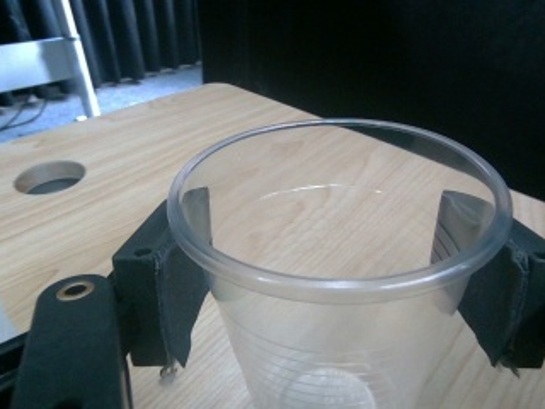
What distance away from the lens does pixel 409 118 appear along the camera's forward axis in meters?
1.147

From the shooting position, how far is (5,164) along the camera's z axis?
31.2 cm

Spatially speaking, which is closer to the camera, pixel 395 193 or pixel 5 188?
pixel 395 193

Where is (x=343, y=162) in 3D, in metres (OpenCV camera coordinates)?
(0.019, -0.011, 0.099)

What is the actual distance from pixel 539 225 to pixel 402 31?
96.8 cm

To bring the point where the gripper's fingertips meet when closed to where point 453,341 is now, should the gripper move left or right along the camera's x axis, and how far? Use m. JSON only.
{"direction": "right", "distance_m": 0.079}

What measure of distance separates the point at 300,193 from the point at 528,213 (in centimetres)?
26.1

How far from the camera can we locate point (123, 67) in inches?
83.82

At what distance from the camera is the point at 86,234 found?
0.246 m

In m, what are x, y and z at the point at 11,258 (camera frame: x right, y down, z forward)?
(-0.156, 0.032, 0.227)

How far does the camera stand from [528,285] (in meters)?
0.059

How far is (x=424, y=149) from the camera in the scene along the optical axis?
86 mm

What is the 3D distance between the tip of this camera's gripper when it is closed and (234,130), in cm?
28.1

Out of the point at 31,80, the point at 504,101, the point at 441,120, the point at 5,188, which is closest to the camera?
the point at 5,188

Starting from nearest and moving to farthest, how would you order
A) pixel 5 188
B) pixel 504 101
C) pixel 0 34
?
1. pixel 5 188
2. pixel 504 101
3. pixel 0 34

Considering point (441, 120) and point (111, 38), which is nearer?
point (441, 120)

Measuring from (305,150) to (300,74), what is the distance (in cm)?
141.3

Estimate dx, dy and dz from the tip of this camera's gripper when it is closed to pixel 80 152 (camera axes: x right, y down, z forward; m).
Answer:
(-0.182, -0.053, 0.218)

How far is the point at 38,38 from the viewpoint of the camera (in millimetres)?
1742

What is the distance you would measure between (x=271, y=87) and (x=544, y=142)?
3.145 feet

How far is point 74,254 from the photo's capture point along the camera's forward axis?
23.1 cm

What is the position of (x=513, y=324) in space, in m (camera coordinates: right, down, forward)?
(0.042, 0.021, 0.062)

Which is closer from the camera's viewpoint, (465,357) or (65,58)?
(465,357)

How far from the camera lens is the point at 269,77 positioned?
1449mm

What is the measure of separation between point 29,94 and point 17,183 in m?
1.910

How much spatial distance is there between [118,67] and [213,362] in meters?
2.256

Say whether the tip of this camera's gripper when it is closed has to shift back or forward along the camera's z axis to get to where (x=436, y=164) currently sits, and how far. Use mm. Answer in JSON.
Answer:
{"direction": "back", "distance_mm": 29}
